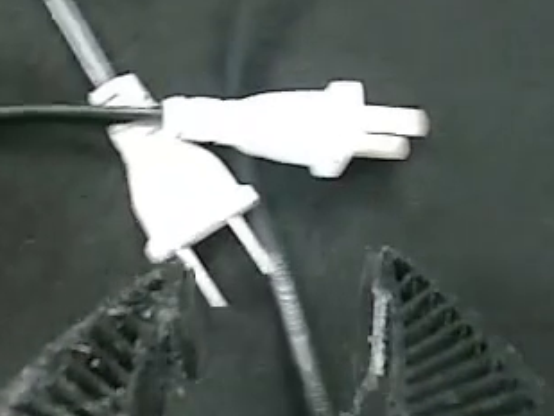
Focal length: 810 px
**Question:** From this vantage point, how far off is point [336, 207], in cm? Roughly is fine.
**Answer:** 18

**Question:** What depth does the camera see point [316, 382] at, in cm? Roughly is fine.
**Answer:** 18

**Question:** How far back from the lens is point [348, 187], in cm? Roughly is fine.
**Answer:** 19

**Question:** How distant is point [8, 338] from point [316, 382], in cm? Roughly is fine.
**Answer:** 7

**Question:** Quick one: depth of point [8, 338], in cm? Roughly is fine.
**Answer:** 17

